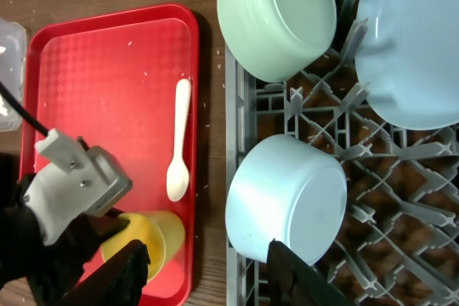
1. Left or right: which way must the jaws travel to line up with the plate at <416, 59>?
right
2. Lining up with the red tray at <109, 60> — what's the left/right and up/down move for the gripper in millimetres?
left by 146 mm; up by 25 mm
3. The red tray at <109, 60> is how far from the camera in millimetres?
about 408 mm
4. Distance of the white spoon at <177, 172> from the gripper fingertips in millimetres?
about 262 mm
